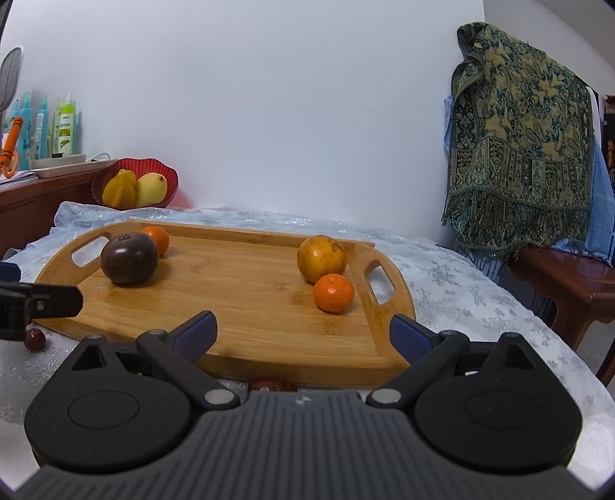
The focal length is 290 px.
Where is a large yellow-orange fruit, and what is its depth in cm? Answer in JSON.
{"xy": [321, 255], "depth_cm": 28.1}
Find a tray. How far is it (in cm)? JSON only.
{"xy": [244, 276], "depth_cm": 29.9}
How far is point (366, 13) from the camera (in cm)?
56.6
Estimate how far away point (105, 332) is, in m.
0.16
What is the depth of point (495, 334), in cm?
24.5
